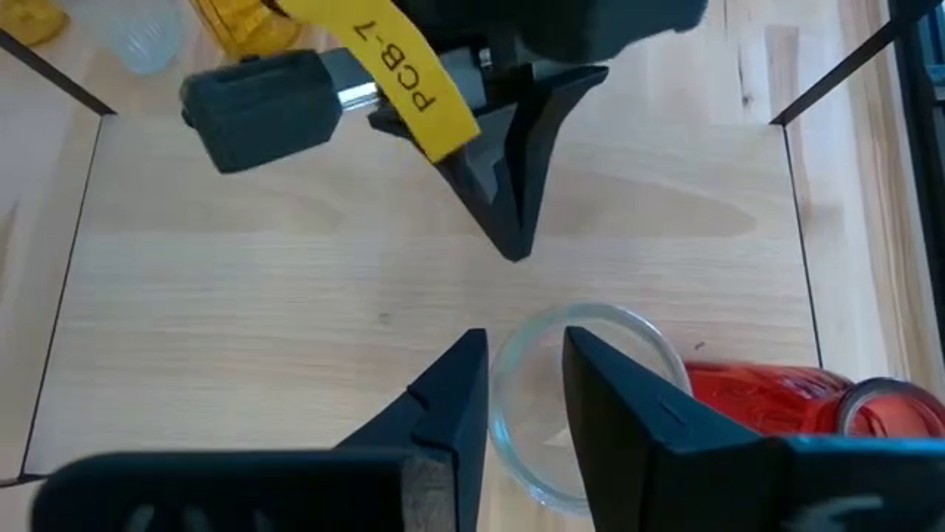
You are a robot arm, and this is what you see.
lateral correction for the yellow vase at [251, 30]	left
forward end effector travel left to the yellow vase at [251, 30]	26.6 centimetres
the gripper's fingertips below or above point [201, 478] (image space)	above
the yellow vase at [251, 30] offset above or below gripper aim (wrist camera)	up: 9.2 centimetres
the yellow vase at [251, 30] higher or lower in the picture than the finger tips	higher
